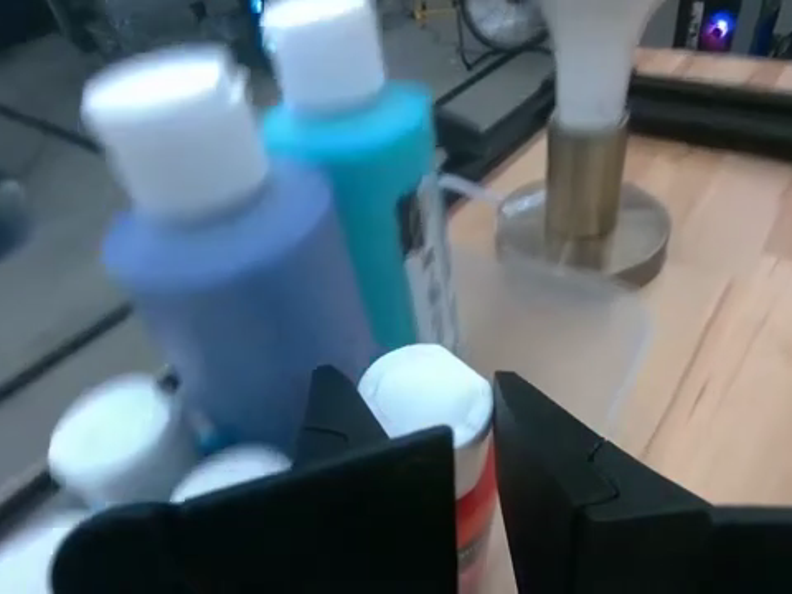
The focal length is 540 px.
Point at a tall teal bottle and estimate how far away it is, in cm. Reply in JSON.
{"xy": [352, 122], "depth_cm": 13.2}
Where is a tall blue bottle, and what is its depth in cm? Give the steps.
Location: (226, 261)
Edge pixels: (133, 300), (328, 186)
Apparent span = sqrt((328 - 133)**2 + (300 - 186)**2) = 226 px
Physical span ~ 4.4 cm
Depth = focal length * physical span / apparent span = 540 * 4.4 / 226 = 10.5 cm
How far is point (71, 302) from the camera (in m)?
1.712
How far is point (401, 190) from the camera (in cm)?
14.1
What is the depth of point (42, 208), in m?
2.191
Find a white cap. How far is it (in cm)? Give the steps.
Location: (169, 116)
Edge pixels: (106, 153), (251, 114)
Apparent span = sqrt((251 - 106)**2 + (153 - 114)**2) = 150 px
Physical span ~ 2.6 cm
Depth = focal length * physical span / apparent span = 540 * 2.6 / 150 = 9.4 cm
